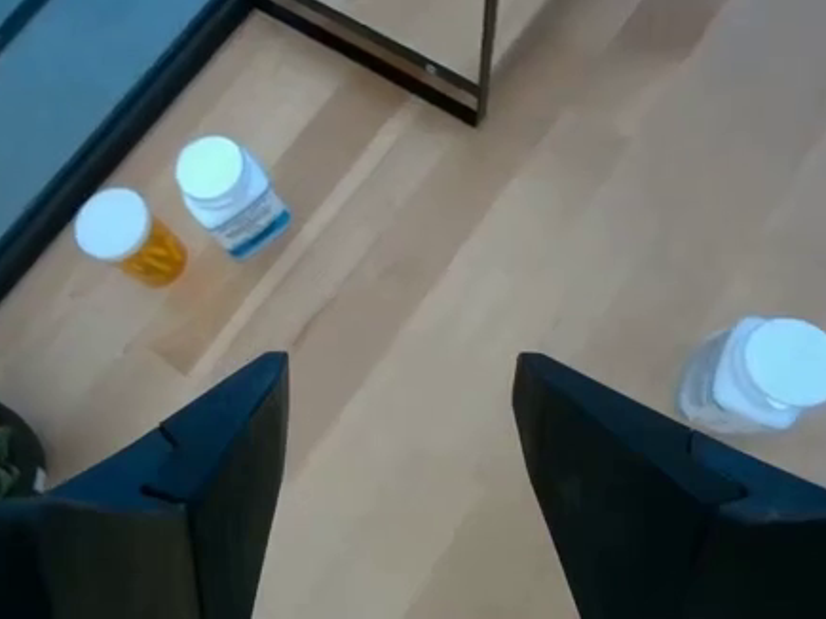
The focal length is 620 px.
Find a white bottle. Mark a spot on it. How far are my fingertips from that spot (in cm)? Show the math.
Where the fingertips would meet: at (402, 390), depth ≈ 11.0 cm
White bottle: at (232, 202), depth ≈ 34.7 cm
Forward = object depth − fingertip depth = 34.7 − 11.0 = 23.7 cm
Right of the fingertips ≈ -7.4 cm
Down from the fingertips ≈ -6.5 cm
Total distance = √(forward² + right² + down²) = √(23.7² + (-7.4)² + (-6.5)²) = 25.7 cm
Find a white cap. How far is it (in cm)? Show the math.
Pixel: (114, 213)
Edge pixels: (86, 251), (140, 197)
Size in pixels = √((140 − 86)² + (251 − 197)²) = 76 px
Real size ≈ 4.4 cm
Distance = focal length × real size ÷ size in pixels = 620 × 4.4 ÷ 76 = 35.9 cm
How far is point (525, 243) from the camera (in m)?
0.385
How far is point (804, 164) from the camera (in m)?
0.373
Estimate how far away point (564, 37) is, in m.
0.425
